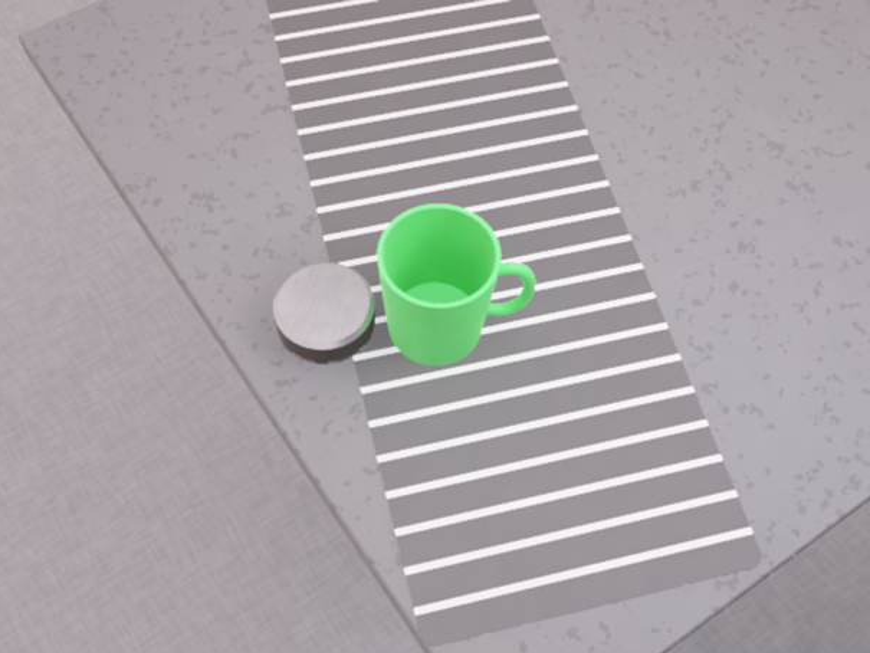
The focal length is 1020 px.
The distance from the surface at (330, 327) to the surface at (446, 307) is 12.1 cm.
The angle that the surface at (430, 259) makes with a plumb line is 4°.
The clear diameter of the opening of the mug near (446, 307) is 8.8 cm.
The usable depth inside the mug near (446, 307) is 10.2 cm.
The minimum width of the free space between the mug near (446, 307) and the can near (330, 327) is 0.9 cm.
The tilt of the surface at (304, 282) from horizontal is 0°.
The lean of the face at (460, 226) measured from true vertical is 3°.
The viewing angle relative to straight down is 29°.
